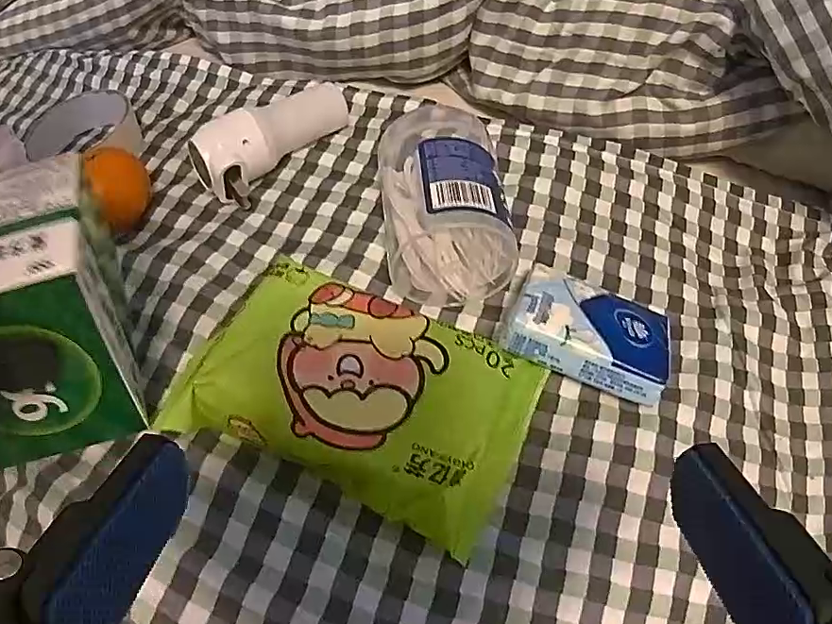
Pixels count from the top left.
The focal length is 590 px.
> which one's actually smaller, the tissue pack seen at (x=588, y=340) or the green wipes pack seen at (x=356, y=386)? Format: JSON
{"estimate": "tissue pack"}
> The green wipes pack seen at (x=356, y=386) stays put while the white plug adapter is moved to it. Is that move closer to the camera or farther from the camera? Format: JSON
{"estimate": "closer"}
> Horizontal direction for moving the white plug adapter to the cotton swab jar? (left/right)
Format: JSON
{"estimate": "right"}
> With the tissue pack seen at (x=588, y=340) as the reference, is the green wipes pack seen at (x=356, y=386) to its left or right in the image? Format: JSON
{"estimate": "left"}
